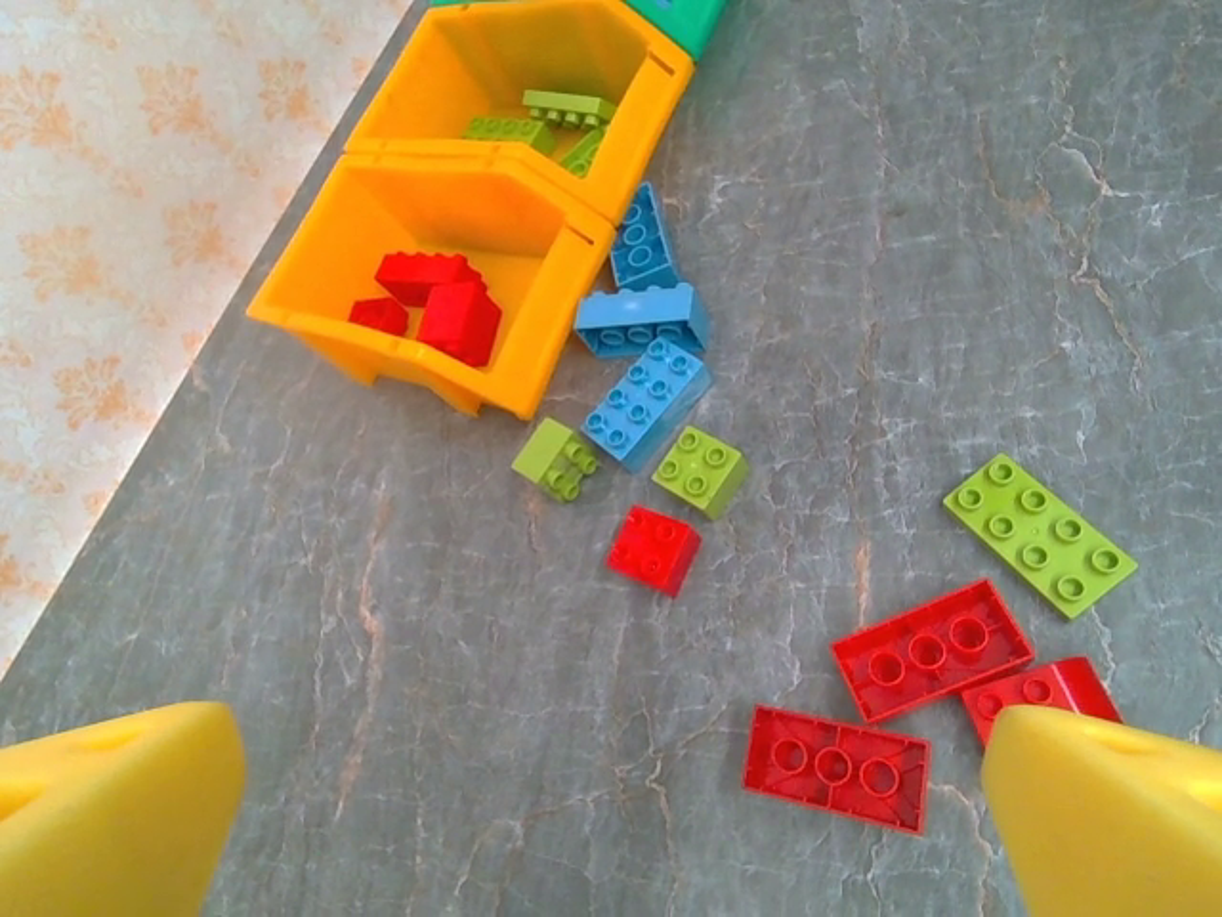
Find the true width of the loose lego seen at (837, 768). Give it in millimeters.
I'd estimate 31 mm.
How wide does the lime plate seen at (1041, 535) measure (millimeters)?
33 mm
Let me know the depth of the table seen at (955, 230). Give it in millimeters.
Close to 364 mm.
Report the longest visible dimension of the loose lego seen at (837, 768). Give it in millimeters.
Roughly 63 mm.
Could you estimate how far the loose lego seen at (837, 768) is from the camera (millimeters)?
The camera is 276 mm from the loose lego seen at (837, 768).
